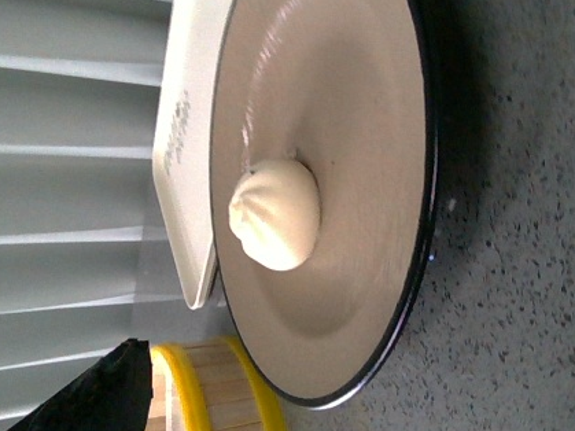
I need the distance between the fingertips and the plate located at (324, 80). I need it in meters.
My estimate: 0.193 meters.

